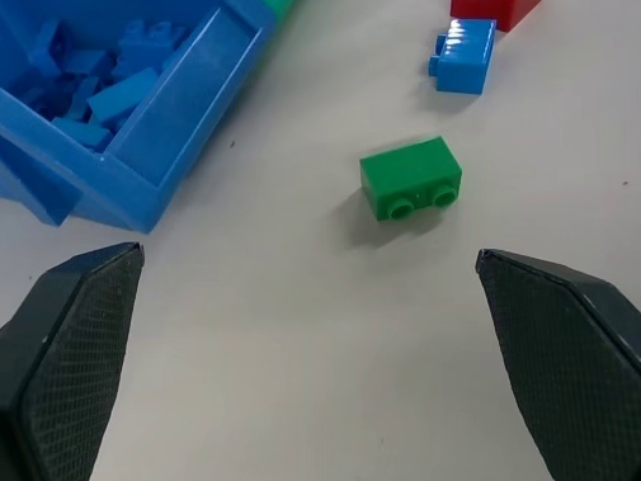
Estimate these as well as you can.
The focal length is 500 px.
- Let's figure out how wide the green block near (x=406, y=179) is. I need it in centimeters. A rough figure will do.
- Close to 2 centimeters.
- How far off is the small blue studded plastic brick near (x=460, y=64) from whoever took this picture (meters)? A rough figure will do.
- Its depth is about 0.21 meters.
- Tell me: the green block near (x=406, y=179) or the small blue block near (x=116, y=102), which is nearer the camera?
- The nearer one is the green block.
